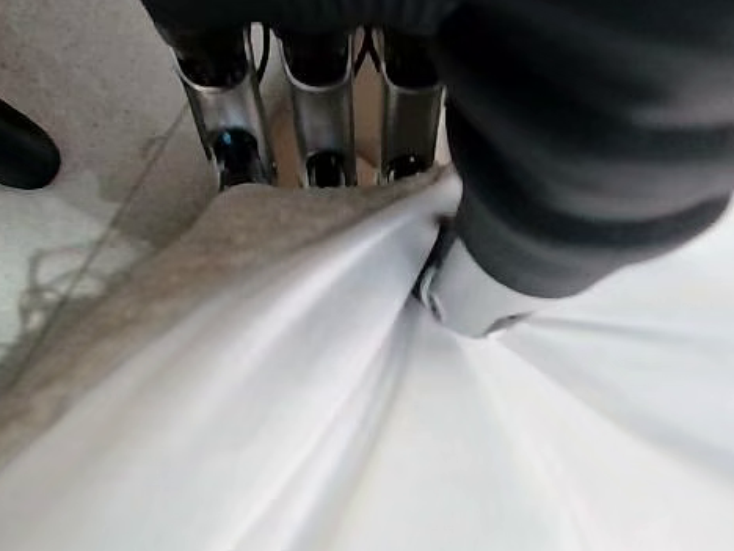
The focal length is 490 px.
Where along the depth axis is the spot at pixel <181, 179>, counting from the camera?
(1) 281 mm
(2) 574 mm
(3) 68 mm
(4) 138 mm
(2) 574 mm
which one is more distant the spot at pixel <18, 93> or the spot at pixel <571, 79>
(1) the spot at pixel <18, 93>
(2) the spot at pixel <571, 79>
(1) the spot at pixel <18, 93>
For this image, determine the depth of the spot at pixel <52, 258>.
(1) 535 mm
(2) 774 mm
(1) 535 mm
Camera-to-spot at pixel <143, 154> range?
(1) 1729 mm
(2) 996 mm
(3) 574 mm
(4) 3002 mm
(3) 574 mm
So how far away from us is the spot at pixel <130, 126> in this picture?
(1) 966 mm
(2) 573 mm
(2) 573 mm
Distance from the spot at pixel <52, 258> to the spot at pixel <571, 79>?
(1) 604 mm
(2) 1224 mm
(1) 604 mm
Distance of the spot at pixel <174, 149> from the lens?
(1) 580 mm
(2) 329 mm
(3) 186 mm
(1) 580 mm
